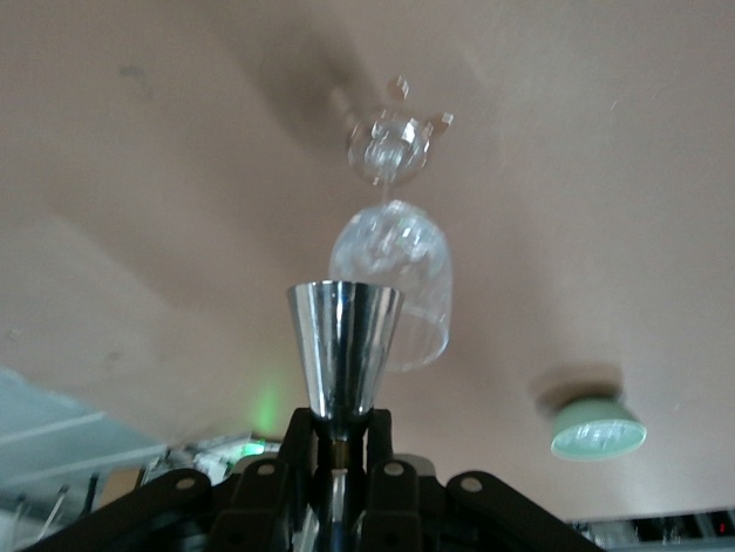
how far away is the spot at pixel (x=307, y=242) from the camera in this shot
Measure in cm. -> 46.7
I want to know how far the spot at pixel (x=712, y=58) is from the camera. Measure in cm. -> 32.6
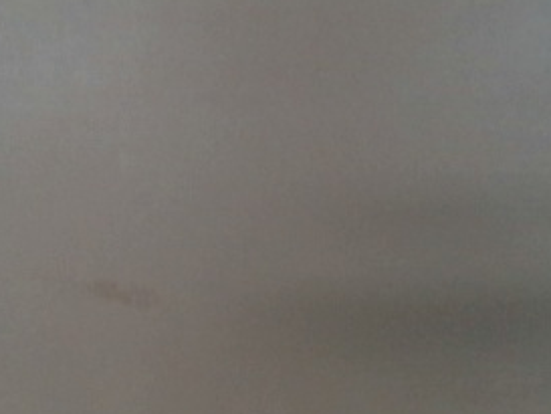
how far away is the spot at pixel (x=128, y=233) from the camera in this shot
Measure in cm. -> 59.9
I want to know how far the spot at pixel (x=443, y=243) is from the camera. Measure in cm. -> 61.9
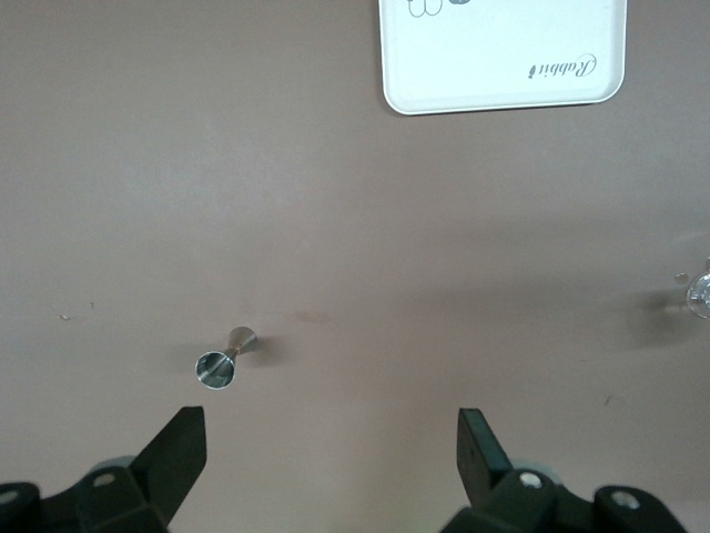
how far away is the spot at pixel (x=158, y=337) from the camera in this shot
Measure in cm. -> 62.4
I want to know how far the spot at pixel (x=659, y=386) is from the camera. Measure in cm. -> 62.5
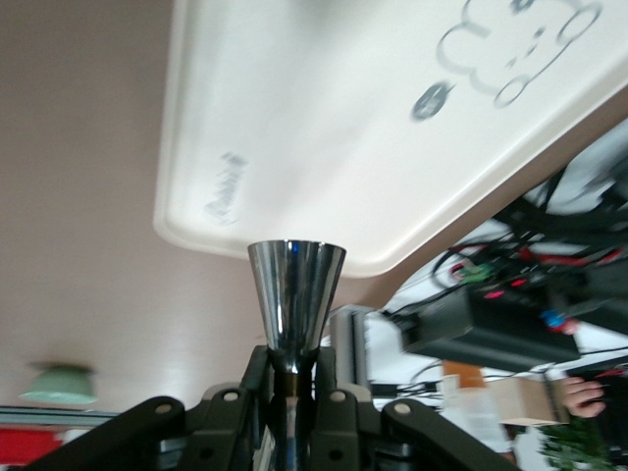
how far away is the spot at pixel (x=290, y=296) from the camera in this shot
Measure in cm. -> 14.4
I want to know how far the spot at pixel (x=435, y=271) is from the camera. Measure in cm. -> 43.2
